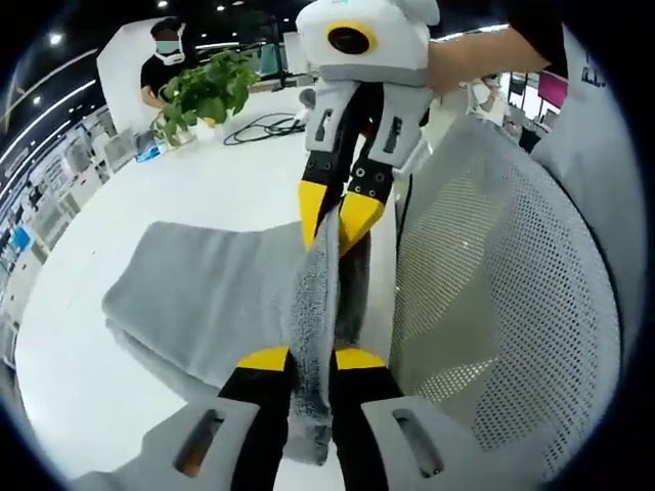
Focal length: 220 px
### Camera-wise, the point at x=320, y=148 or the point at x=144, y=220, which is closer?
the point at x=320, y=148

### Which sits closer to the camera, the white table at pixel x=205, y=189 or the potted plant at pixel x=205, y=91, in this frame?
the white table

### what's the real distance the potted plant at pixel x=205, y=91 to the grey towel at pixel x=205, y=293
0.596 m

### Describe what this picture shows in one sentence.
Two grippers with yellow-tipped fingers hold a piece of grey cloth above a white table, with more folded grey cloth on the left, a mesh basket on the right, and a plant and a person in a face mask in the background.

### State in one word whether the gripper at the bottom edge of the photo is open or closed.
Closed

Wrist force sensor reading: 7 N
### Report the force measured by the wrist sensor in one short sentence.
The wrist force sensor reads 7 N.

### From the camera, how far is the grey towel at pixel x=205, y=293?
0.214 m

